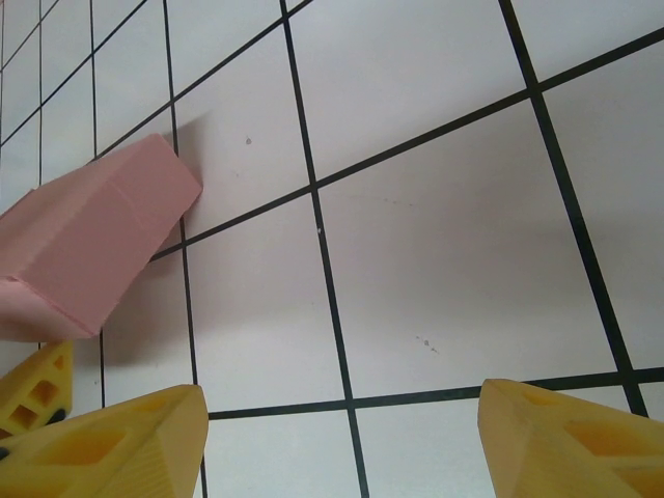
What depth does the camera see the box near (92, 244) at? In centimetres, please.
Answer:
18.9 centimetres
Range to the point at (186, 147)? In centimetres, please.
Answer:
25.8 centimetres
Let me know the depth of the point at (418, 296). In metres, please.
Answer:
0.162 metres
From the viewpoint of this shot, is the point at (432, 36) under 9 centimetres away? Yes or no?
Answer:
no
